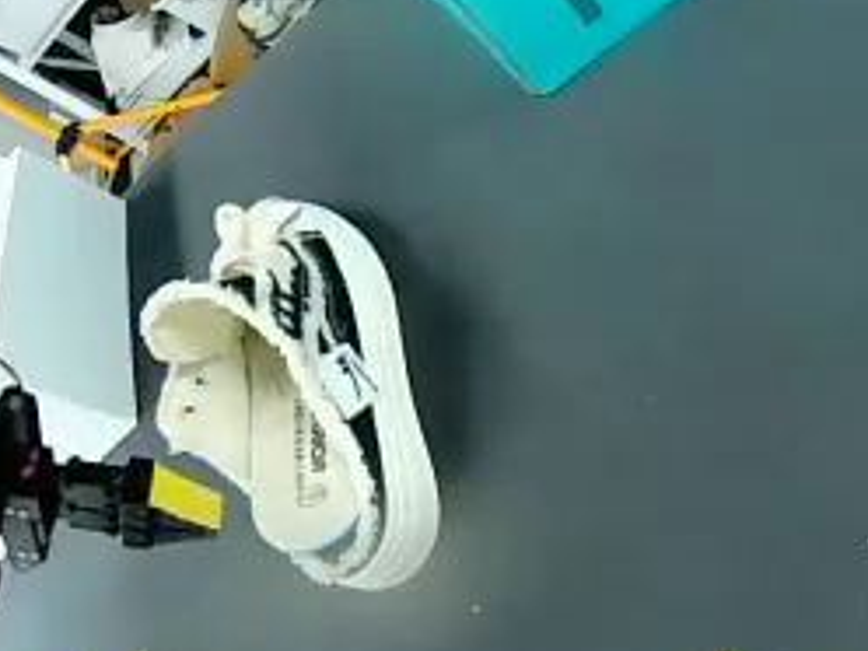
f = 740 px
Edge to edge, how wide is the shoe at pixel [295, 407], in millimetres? ~135 millimetres
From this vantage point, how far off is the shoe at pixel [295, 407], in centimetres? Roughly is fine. ~37 centimetres
